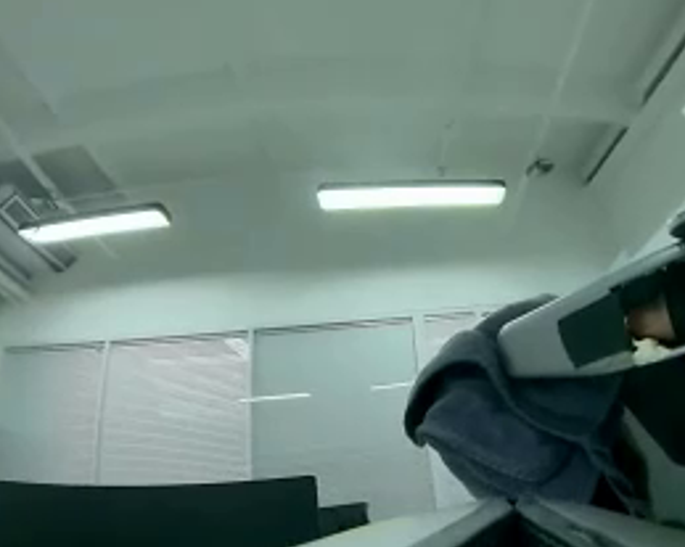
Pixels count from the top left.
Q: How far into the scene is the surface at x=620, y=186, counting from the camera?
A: Looks like 2.83 meters.
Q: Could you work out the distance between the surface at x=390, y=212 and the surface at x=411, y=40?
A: Looks like 1.37 meters.
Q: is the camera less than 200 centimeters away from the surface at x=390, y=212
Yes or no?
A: no
